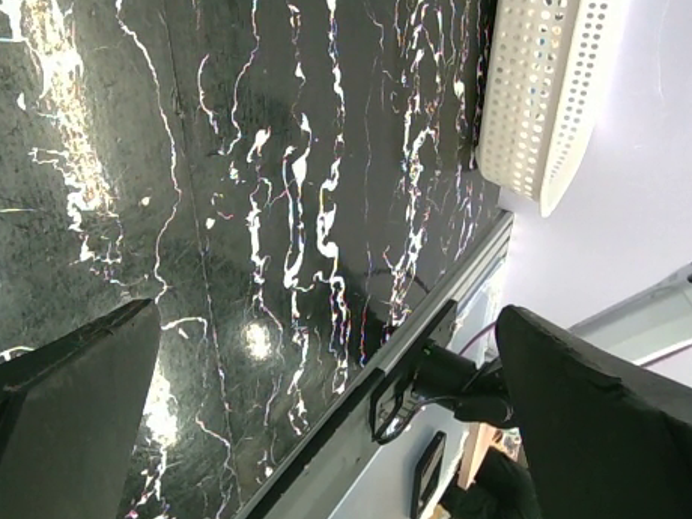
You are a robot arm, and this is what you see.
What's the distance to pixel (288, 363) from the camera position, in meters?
approximately 0.445 m

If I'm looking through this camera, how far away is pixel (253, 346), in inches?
approximately 15.6 in

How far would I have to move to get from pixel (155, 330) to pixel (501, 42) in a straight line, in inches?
approximately 19.9 in

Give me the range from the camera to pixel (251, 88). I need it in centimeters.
approximately 30.7 cm

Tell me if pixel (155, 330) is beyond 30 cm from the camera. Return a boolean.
false

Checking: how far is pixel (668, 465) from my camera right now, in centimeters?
approximately 7.1 cm

